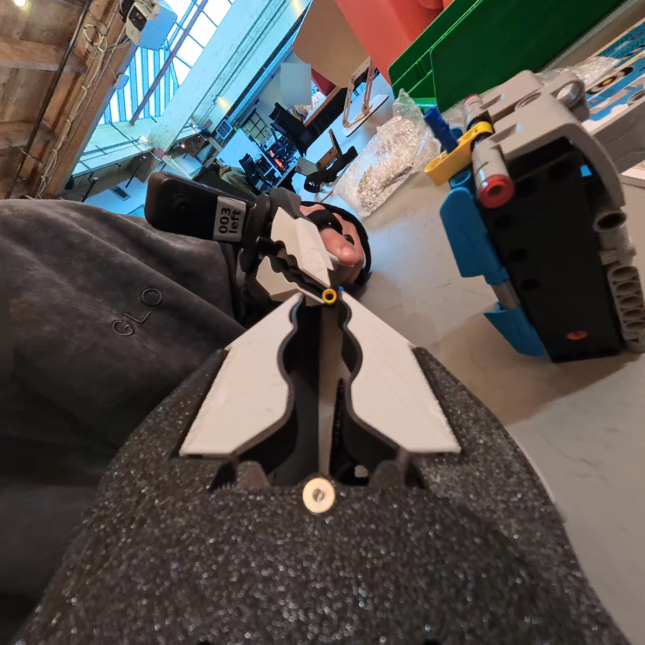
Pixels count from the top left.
depth reading for the spot at pixel column 355, row 412:
7.2 centimeters
the spot at pixel column 12, row 520 compared to the spot at pixel column 119, row 49, nearer:
the spot at pixel column 12, row 520
Distance (the spot at pixel column 120, row 93, the spot at pixel column 322, row 531):
711.1 centimeters
range to the spot at pixel column 80, row 258:
29.3 centimeters
distance between the spot at pixel column 355, row 412 and the spot at pixel column 80, row 258:
36.2 centimeters
front-most of the spot at pixel column 214, row 190, the spot at pixel column 322, row 531:
the spot at pixel column 322, row 531
the spot at pixel column 120, row 93 depth:
472.1 centimeters
